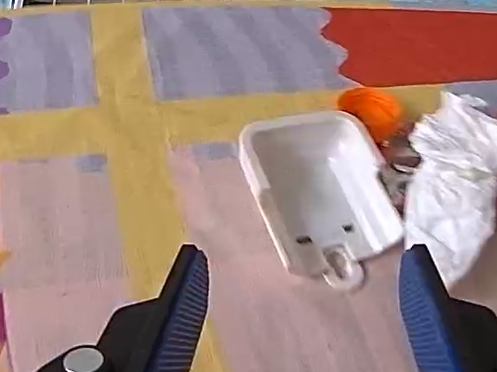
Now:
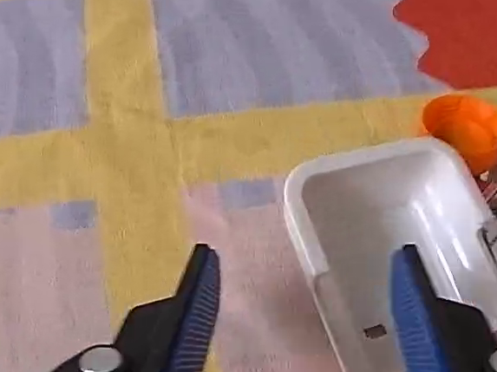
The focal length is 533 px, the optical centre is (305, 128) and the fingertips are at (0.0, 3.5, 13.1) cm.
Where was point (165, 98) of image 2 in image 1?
[154, 88]
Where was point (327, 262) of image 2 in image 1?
[270, 185]
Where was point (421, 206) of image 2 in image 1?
[335, 158]
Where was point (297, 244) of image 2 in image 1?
[249, 179]
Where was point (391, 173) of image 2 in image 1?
[313, 134]
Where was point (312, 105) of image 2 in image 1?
[259, 95]
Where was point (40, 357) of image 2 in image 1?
[68, 258]
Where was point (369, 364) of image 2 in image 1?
[301, 262]
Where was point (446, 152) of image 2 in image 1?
[352, 121]
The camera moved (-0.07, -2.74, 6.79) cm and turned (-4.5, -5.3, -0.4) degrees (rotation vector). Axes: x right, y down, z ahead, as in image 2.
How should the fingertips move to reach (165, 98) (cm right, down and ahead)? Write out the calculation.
In image 1: (154, 88)
Lens distortion: small
Without the rotation = (154, 88) rotated by (4.5, 5.3, 0.4) degrees = (205, 46)
Shift in y = 46 - 98 = -52 px
Pixels from centre = 46 - 128 = -82 px
Depth = (focal length * move down - pixels from centre * move ahead) / shift = (533 * (-2.74) - (-82) * 6.79) / (-52) = (-1460.42 - (-556.78)) / (-52) = -903.64 / (-52) = 17.4 cm
Right of the camera = (x - centre x) * depth / focal length = (165 - 305) * 17.4 / 533 = -4.6 cm
Down from the camera = (y - centre y) * depth / focal length = (98 - 128) * 17.4 / 533 = -1.0 cm
From the fingertips = (right, down, depth) - fingertips = (-4.6, -1.0, 17.4) - (0.0, 3.5, 13.1) = (-4.6, -4.5, 4.3) cm
Between the fingers? no
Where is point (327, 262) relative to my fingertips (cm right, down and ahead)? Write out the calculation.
In image 1: (270, 185)
Lens distortion: small
Without the rotation = (270, 185) rotated by (4.5, 5.3, 0.4) degrees = (319, 143)
Shift in y = 143 - 262 = -119 px
Pixels from centre = 143 - 128 = 15 px
Depth = (focal length * move down - pixels from centre * move ahead) / shift = (533 * (-2.74) - 15 * 6.79) / (-119) = (-1460.42 - 101.85) / (-119) = -1562.27 / (-119) = 13.1 cm
Right of the camera = (x - centre x) * depth / focal length = (327 - 305) * 13.1 / 533 = 0.5 cm
Down from the camera = (y - centre y) * depth / focal length = (262 - 128) * 13.1 / 533 = 3.3 cm
From the fingertips = (right, down, depth) - fingertips = (0.5, 3.3, 13.1) - (0.0, 3.5, 13.1) = (0.5, -0.2, 0.0) cm
Between the fingers? yes
